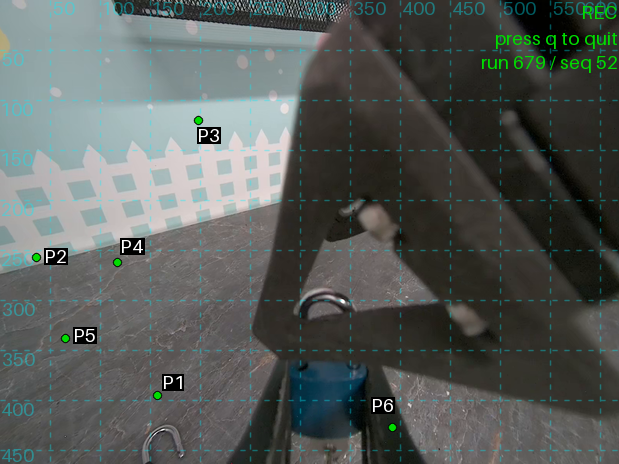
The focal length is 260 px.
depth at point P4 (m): 0.463
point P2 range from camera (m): 0.484
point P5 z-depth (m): 0.354
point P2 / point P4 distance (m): 0.152
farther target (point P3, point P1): point P3
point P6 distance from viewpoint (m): 0.063
